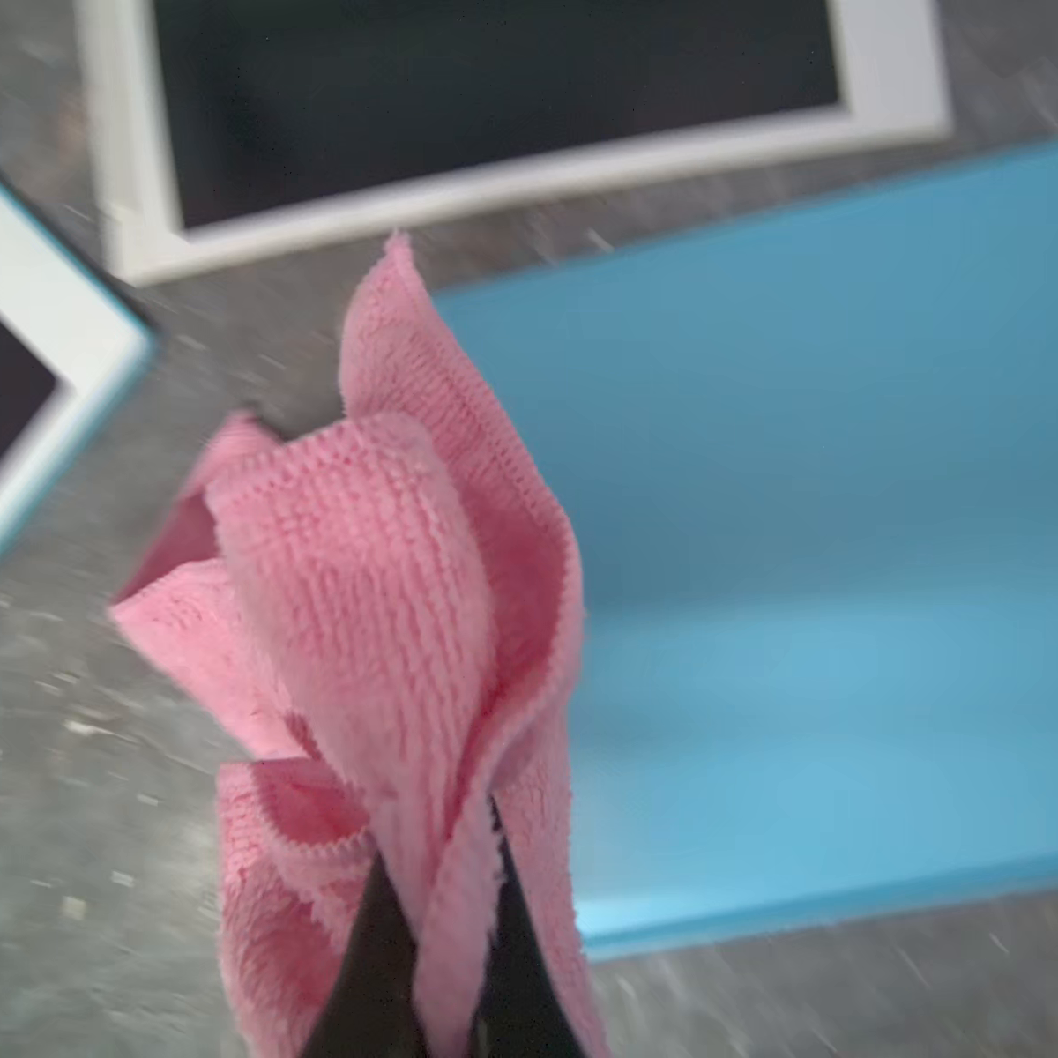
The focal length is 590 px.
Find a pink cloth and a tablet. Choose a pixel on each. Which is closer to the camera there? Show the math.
Pink cloth: at (356, 589), depth ~ 7.8 cm
Tablet: at (291, 122), depth ~ 19.8 cm
Comparison: 7.8 < 19.8
Closer: pink cloth
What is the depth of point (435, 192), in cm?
19.3
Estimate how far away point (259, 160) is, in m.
0.199
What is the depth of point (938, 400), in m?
0.176
